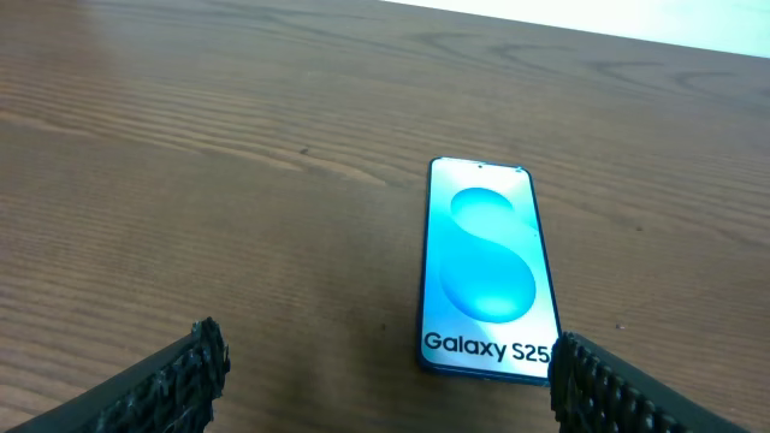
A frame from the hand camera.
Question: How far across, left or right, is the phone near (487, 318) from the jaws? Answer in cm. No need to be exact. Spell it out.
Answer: right: five centimetres

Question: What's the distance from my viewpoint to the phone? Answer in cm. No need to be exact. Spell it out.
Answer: twenty centimetres

